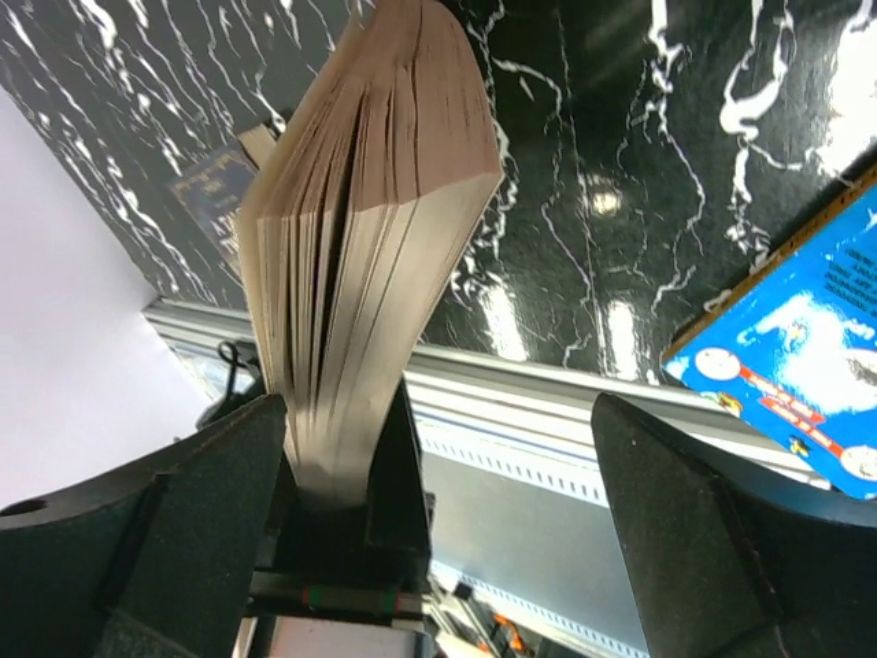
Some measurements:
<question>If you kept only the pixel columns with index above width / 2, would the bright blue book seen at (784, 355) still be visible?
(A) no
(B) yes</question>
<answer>B</answer>
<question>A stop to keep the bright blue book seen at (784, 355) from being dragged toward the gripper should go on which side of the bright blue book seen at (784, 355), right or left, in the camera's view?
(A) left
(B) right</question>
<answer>A</answer>
